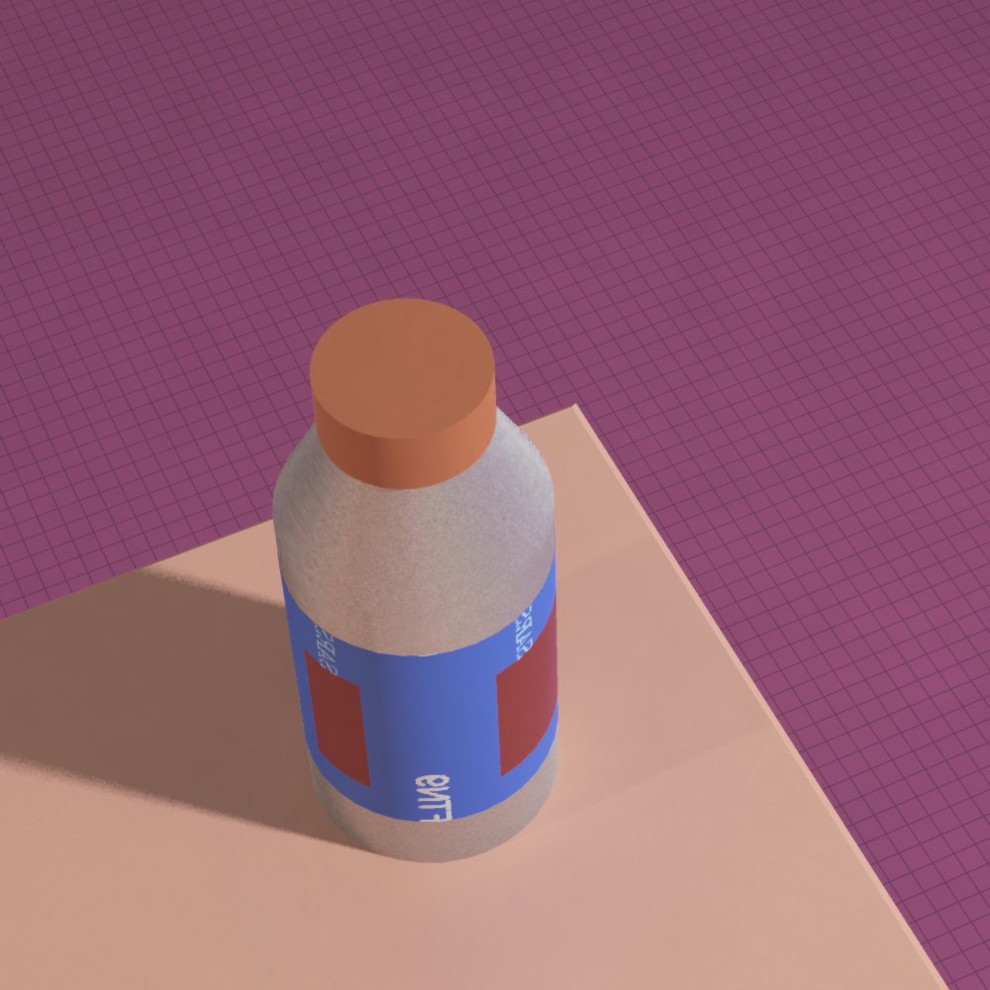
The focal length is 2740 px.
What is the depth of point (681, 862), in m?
0.518
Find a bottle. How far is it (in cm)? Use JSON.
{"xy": [420, 588], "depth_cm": 45.4}
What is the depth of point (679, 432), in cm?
156.2
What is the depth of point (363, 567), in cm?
45.4
